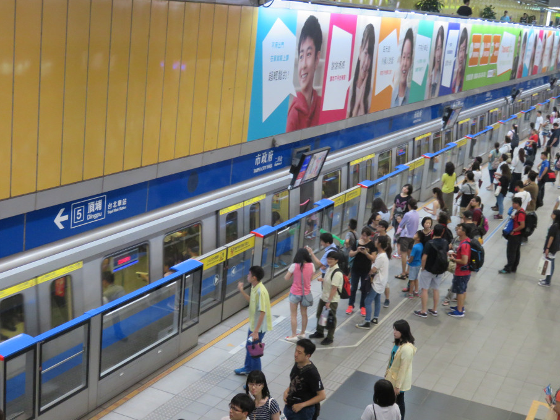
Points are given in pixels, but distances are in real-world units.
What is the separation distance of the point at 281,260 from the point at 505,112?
74.6 feet

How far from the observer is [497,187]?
1790cm

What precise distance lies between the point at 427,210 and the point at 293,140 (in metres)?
3.46

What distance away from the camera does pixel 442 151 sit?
17889 mm

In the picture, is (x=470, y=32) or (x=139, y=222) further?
(x=470, y=32)

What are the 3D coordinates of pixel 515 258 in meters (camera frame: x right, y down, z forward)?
(4.23, 0.88, 11.98)

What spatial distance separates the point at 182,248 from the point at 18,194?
3.04 m

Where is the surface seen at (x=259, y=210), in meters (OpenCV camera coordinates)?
(-0.35, 0.00, 11.25)

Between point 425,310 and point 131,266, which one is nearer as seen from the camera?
point 131,266

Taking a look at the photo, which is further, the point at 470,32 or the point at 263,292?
the point at 470,32

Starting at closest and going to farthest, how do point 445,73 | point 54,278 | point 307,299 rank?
1. point 54,278
2. point 307,299
3. point 445,73

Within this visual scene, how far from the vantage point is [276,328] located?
29.8 ft

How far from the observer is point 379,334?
29.9ft

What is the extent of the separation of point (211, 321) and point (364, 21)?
25.4 ft

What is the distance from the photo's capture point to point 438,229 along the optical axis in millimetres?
9342

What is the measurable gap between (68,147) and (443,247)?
5.15 m

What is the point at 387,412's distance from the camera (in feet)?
16.8

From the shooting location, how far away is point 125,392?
7.31 metres

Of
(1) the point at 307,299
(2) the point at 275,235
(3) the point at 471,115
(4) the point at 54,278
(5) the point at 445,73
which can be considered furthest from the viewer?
(3) the point at 471,115

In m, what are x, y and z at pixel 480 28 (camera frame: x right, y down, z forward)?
(6.86, -6.20, 22.81)

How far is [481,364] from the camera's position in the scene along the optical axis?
852 centimetres

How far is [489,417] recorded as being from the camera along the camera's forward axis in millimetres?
7270

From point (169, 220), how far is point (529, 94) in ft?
101
